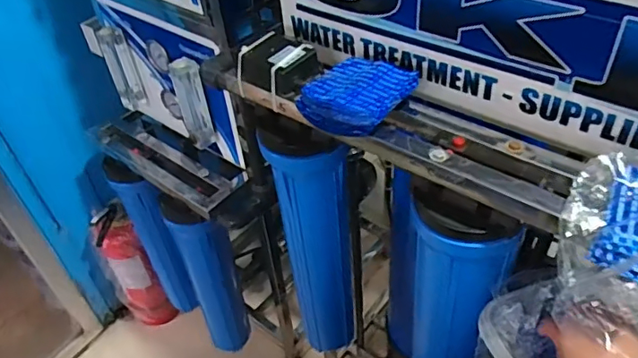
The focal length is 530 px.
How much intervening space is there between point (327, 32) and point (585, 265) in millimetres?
422

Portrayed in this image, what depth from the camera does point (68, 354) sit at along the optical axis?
1.537 m

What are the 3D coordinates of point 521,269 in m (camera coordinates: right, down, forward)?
(0.228, 0.102, 0.596)

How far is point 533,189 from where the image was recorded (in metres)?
0.498

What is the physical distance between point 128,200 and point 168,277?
0.994 ft

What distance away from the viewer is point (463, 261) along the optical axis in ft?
2.069

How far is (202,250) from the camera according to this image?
1087 mm

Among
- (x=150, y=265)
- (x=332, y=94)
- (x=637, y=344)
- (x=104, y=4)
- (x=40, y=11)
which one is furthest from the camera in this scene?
(x=150, y=265)

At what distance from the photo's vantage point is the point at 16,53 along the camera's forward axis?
111.2 centimetres

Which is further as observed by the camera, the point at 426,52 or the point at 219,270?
the point at 219,270

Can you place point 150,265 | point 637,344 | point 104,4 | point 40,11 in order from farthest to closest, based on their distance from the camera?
point 150,265
point 40,11
point 104,4
point 637,344

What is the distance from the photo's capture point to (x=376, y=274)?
5.451 ft

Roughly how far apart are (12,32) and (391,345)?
1097 mm

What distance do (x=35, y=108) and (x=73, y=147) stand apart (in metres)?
0.141

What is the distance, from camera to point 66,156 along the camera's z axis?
1.306m

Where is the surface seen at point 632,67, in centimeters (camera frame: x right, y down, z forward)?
(32.0, -11.4, 54.2)

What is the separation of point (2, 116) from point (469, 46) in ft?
3.345

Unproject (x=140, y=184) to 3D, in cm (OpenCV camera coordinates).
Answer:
(-38.9, 1.3, 115.4)

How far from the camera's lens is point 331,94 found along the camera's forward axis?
22.84 inches

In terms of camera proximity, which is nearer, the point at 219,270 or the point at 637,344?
the point at 637,344

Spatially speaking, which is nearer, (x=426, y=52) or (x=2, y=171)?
(x=426, y=52)

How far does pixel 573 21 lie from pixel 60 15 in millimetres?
1035

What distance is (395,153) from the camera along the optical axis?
56.3cm
